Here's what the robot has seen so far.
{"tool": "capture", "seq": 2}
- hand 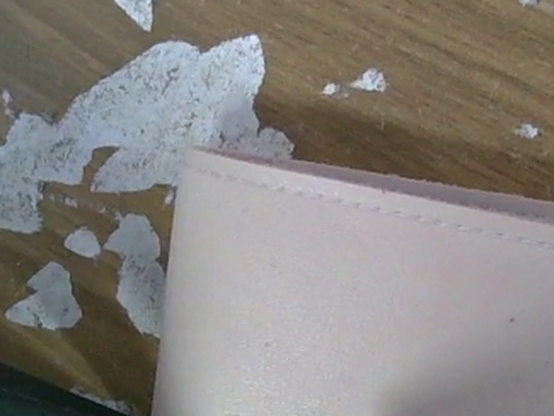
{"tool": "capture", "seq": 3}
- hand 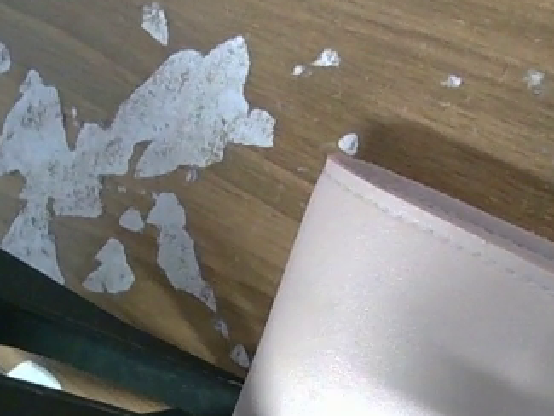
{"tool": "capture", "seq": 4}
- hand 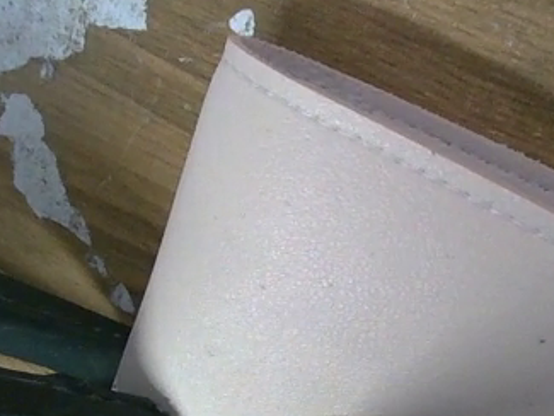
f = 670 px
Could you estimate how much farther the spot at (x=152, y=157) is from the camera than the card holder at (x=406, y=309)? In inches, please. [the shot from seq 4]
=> 1.5
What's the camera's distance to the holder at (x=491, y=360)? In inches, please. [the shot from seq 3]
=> 4.2
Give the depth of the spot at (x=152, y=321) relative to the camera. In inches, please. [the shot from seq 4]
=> 4.2
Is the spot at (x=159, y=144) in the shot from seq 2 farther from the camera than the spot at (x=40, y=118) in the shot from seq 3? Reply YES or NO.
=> NO
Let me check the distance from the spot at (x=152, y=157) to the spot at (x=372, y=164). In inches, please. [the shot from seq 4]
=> 2.0
